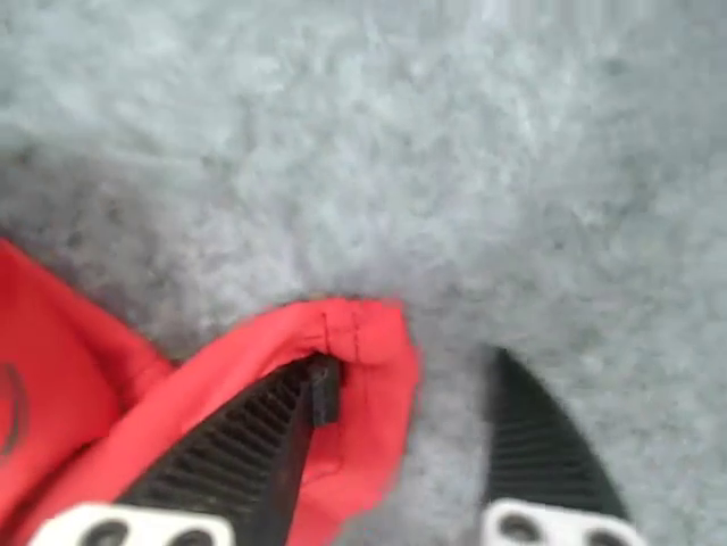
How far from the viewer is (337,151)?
9.7 centimetres

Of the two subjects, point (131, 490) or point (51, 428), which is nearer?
point (131, 490)

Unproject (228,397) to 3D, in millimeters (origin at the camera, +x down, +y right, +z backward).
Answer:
(26, -30, -106)

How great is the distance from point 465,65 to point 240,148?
1.72 inches

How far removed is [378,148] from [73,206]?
60 mm

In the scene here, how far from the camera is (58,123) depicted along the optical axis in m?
0.093

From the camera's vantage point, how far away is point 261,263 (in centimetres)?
10.4

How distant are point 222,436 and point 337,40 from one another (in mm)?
73

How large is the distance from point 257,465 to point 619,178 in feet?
0.281

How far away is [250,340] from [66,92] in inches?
2.23

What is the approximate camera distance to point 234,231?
0.334 feet

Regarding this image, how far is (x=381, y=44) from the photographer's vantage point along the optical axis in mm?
90

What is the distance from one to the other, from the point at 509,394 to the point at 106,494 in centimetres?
8.3

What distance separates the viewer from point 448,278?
106mm

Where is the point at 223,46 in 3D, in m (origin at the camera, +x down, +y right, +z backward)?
(-0.040, -0.026, -0.089)

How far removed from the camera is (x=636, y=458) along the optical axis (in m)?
0.124

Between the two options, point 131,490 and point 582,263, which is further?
point 582,263

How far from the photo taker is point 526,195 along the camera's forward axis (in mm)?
100

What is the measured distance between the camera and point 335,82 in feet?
0.303

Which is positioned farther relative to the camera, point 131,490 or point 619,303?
point 619,303

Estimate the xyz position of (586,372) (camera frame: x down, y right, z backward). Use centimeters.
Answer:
(2.2, 4.8, -11.5)
